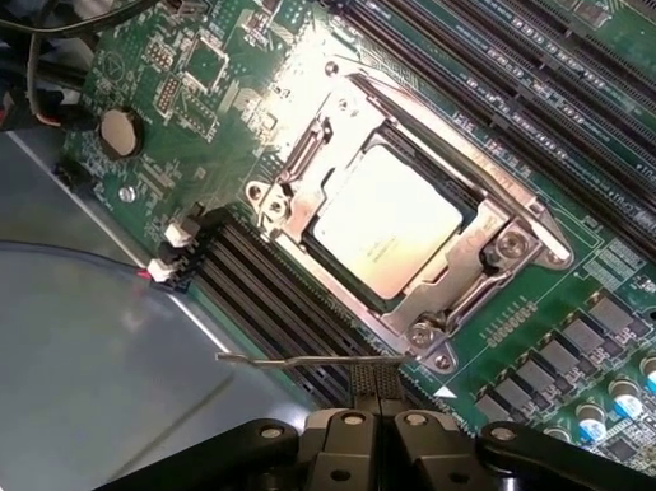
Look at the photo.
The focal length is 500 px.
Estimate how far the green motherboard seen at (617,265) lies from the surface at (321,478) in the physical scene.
0.113 m
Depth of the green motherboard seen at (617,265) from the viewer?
0.147 m
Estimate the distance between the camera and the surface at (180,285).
0.218 m
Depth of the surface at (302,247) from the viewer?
0.188 m
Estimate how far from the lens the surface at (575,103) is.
0.138 m
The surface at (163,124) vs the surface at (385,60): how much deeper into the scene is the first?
0.049 m
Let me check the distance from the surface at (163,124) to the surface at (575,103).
0.155 m
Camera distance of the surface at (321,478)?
0.083 m
